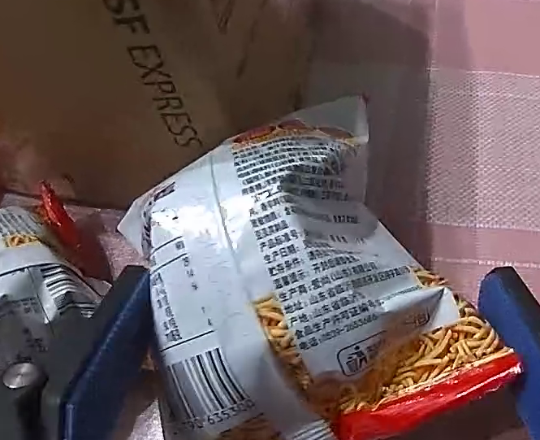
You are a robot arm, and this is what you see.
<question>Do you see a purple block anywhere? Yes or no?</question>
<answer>No.</answer>
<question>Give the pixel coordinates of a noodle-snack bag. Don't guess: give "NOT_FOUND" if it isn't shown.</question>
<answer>[296, 301]</answer>
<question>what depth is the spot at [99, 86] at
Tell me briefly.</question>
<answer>Around 0.147 metres.</answer>
